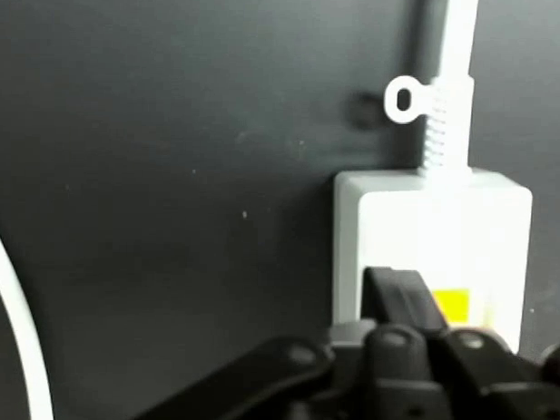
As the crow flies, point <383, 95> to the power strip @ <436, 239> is 56 millimetres.
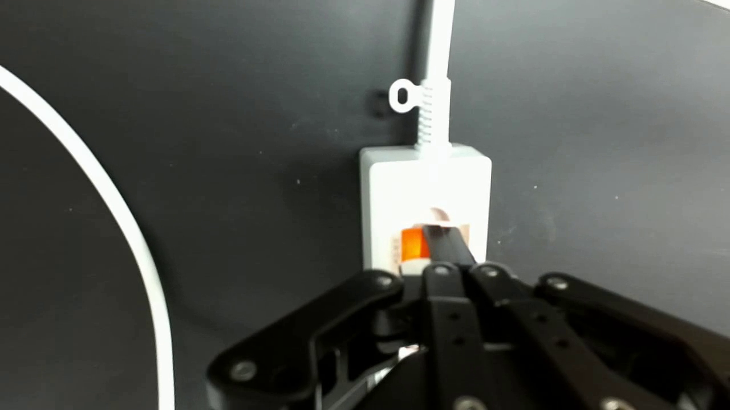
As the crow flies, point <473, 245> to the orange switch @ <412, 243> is 27 millimetres.
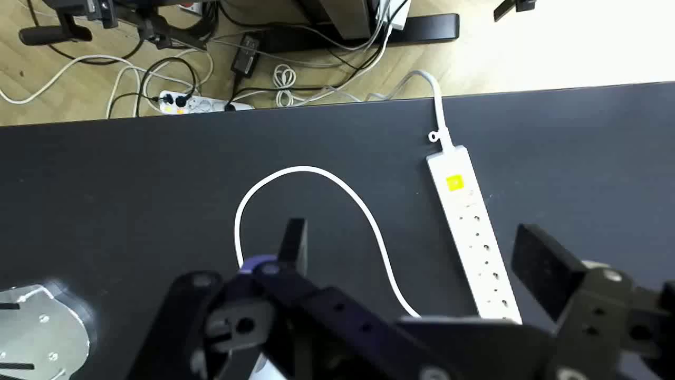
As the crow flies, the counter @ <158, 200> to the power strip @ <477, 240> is 468 millimetres.
